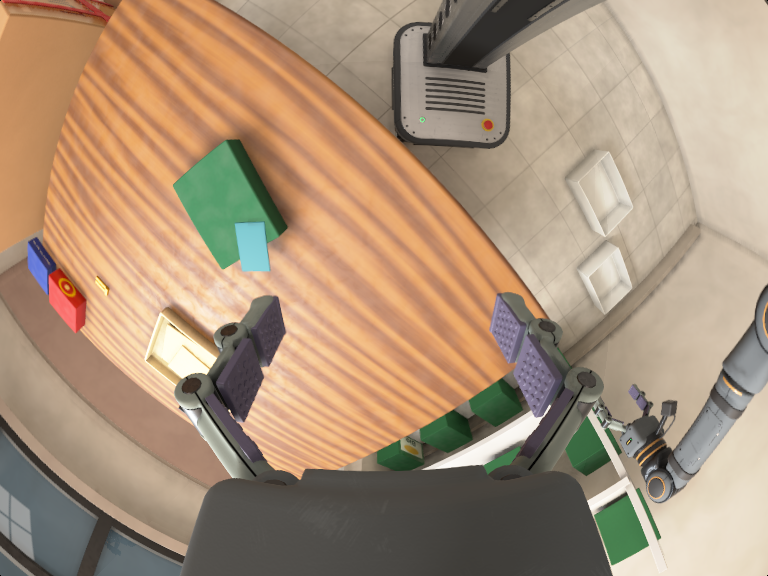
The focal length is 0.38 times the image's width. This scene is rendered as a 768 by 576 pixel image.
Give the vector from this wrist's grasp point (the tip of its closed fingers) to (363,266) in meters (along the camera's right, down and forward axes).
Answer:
(-0.042, -0.054, 0.422)

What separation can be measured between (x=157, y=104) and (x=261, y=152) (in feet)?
0.950

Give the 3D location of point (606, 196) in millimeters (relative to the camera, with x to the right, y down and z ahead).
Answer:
(1185, -487, 1164)

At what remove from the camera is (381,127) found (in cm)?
44.0

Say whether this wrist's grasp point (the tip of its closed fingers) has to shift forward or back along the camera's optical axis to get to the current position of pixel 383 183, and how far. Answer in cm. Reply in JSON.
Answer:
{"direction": "forward", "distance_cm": 34.7}

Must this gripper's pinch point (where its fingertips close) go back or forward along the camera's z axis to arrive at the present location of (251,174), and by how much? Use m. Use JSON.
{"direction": "forward", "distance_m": 0.302}

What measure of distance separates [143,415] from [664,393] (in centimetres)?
329.0

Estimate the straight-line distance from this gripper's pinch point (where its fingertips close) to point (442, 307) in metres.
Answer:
0.484

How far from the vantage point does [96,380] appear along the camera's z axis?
4.064 feet

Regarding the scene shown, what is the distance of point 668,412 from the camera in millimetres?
271

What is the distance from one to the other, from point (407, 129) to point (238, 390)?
3.166 ft

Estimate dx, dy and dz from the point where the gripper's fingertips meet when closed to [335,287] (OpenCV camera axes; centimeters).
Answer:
(-10.1, -1.3, 44.3)

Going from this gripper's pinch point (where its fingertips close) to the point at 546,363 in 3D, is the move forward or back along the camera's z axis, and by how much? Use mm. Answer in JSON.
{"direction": "back", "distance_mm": 51}

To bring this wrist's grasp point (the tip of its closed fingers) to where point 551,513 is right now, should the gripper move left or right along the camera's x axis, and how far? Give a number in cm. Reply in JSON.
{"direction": "right", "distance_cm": 2.7}

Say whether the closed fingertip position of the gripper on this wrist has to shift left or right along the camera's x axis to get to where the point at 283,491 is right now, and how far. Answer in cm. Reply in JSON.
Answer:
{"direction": "left", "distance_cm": 2.0}

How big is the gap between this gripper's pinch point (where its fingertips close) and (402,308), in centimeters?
47.0

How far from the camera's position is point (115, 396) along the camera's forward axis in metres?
1.308

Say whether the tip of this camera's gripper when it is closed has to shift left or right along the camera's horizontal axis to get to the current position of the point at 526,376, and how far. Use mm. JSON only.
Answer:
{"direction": "right", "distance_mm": 54}

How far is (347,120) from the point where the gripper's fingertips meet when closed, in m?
0.422

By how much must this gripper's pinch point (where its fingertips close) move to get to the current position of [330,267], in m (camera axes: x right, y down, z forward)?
(-0.107, -0.053, 0.422)
